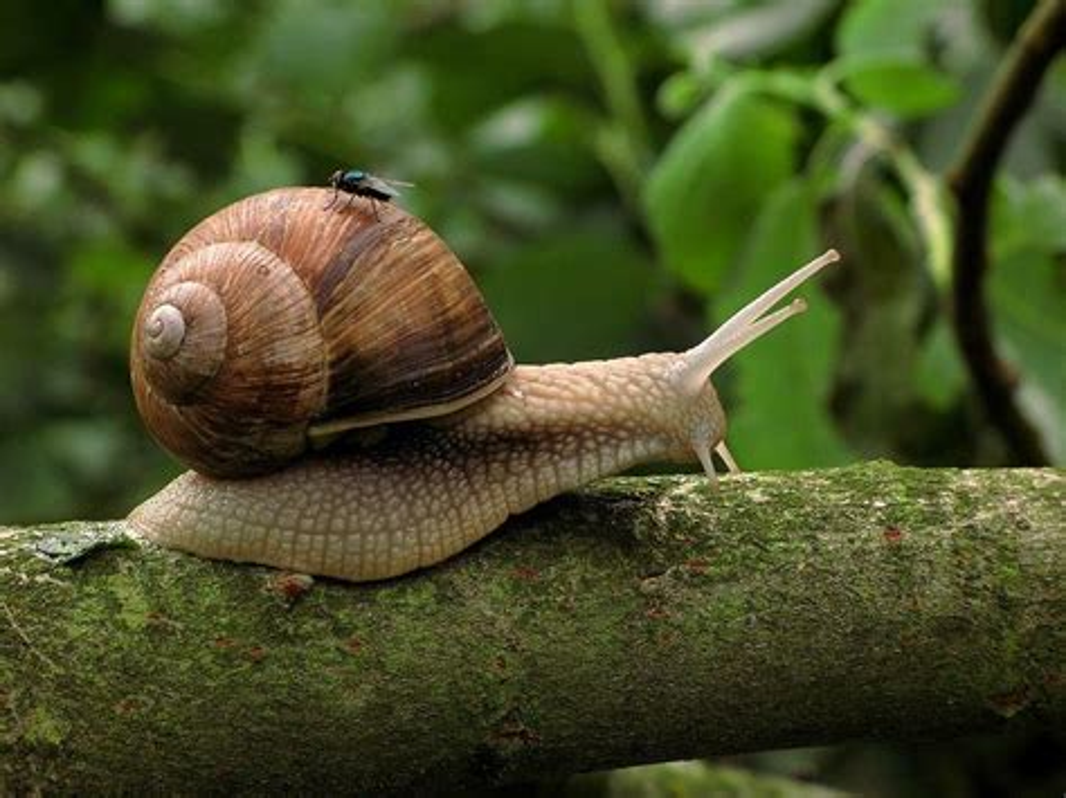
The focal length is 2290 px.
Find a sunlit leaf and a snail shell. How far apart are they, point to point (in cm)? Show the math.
Sunlit leaf: pixel (718, 180), depth ≈ 39.9 cm
Snail shell: pixel (306, 329), depth ≈ 27.5 cm
Offset across the image ≈ 6.6 cm
Depth offset = 39.9 - 27.5 = 12.4 cm
Distance = √(offset across the image² + depth offset²) = √(6.6² + 12.4²) = 14.0 cm
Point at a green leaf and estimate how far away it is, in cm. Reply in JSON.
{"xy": [783, 354], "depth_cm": 37.6}
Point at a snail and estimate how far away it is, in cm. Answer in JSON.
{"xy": [378, 392], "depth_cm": 27.6}
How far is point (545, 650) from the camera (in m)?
0.246
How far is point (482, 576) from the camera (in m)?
0.253
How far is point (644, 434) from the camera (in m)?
0.279
